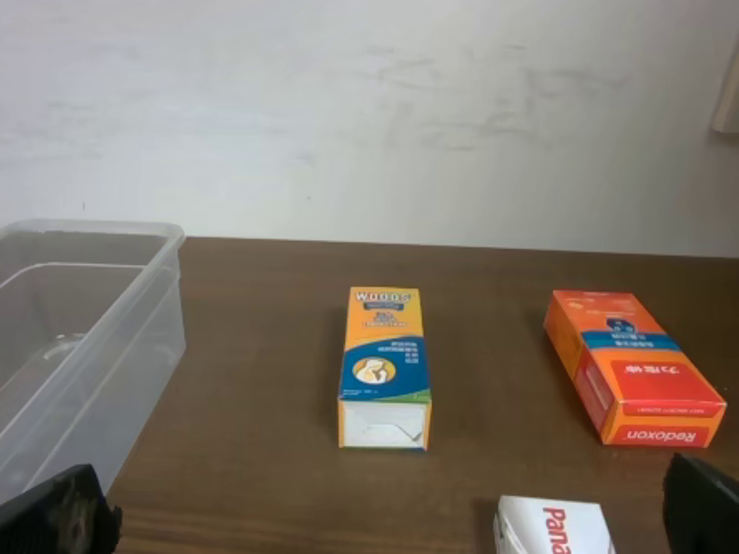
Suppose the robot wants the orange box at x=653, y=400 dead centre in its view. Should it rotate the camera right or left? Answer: right
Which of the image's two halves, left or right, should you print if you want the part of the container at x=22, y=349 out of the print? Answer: right
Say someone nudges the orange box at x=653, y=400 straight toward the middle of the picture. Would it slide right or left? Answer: left
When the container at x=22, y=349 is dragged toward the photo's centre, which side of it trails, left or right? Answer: left
